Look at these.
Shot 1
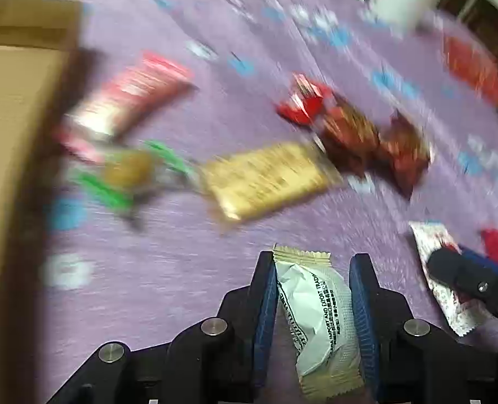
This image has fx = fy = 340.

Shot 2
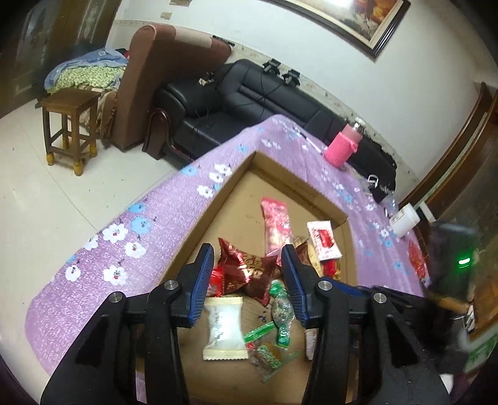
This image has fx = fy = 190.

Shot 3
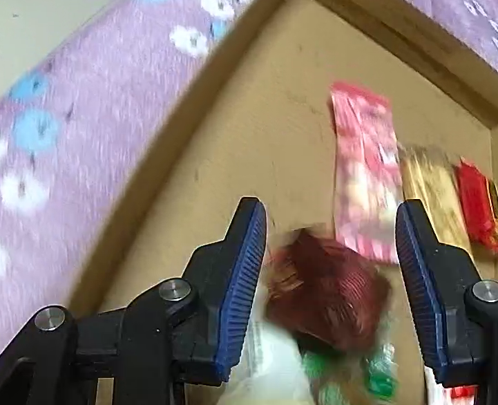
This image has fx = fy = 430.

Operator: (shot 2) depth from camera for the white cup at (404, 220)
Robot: Around 494 mm
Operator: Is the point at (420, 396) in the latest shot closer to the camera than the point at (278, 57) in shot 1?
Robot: Yes
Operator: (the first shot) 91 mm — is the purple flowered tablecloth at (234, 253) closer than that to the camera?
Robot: No
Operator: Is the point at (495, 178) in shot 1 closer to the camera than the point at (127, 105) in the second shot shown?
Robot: Yes
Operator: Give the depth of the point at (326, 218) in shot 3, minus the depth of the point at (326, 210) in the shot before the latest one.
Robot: -119 mm
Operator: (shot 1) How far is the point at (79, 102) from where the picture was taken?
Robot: Around 190 mm
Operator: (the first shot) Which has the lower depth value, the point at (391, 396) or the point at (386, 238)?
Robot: The point at (391, 396)
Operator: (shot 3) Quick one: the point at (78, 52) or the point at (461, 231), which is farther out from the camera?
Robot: The point at (461, 231)
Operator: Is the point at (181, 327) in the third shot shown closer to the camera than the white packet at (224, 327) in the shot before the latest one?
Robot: Yes
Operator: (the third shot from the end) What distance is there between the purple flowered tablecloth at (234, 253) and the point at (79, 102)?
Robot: Around 134 mm
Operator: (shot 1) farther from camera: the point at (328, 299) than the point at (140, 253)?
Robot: No
